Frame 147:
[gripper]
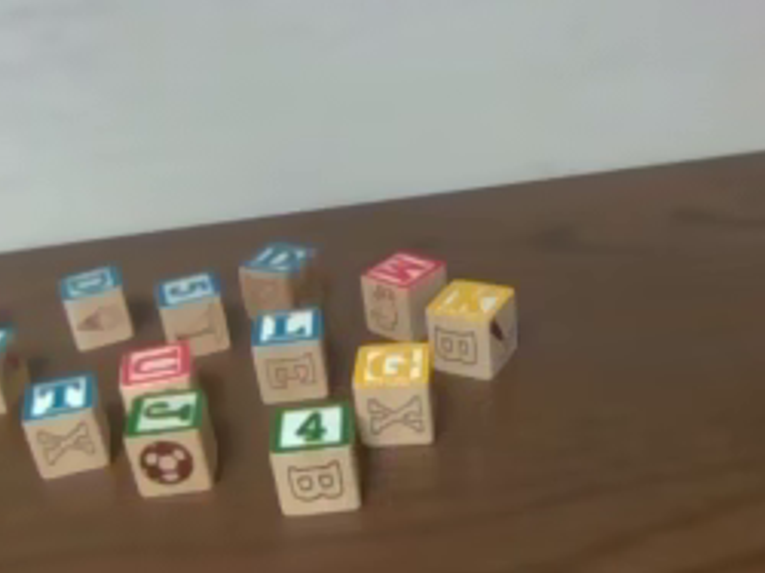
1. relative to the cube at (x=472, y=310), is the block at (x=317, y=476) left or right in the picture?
left
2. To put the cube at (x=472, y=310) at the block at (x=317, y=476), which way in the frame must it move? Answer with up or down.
down
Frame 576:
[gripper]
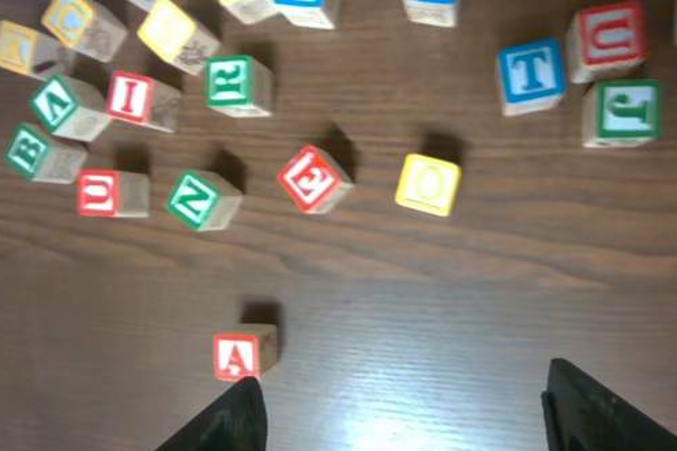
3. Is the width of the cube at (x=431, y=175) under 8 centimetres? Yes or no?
Yes.
